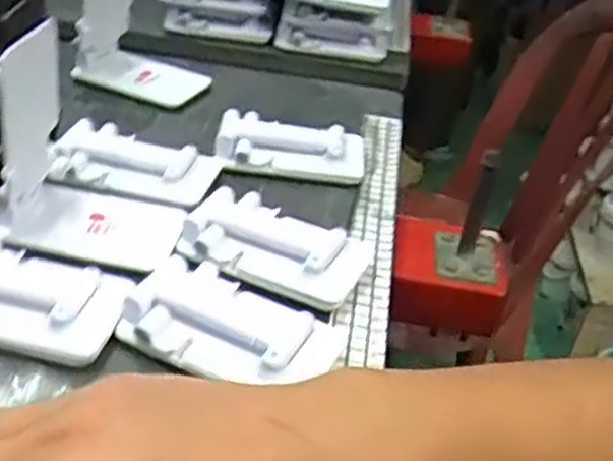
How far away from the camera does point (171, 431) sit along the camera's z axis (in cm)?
21.9

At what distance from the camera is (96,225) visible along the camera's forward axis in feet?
1.524

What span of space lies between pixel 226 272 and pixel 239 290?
0.028 metres

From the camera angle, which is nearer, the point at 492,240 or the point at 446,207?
the point at 492,240

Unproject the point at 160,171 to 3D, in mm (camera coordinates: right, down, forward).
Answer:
(-99, -40, 517)

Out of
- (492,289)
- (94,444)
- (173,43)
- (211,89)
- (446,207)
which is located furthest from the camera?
(446,207)

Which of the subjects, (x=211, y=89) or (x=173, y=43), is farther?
(x=173, y=43)

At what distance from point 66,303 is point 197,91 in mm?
319

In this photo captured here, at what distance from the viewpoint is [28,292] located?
39.6 cm

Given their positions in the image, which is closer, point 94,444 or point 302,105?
point 94,444

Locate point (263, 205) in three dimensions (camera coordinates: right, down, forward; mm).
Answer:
(-28, -17, 501)

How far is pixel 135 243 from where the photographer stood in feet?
1.493

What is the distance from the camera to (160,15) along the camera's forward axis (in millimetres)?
795

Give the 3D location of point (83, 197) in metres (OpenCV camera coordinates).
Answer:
(-0.145, -0.021, 0.495)

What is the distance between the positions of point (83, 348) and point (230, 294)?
85 millimetres

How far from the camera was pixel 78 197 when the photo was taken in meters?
0.494

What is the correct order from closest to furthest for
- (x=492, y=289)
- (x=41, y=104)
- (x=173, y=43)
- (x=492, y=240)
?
1. (x=41, y=104)
2. (x=492, y=289)
3. (x=492, y=240)
4. (x=173, y=43)

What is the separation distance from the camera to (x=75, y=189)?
50.0 cm

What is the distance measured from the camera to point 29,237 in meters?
0.453

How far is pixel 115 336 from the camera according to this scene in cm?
39.4

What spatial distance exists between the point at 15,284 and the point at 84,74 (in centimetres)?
31.0

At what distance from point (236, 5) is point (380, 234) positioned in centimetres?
37.9

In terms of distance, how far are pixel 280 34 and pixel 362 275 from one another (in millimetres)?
412
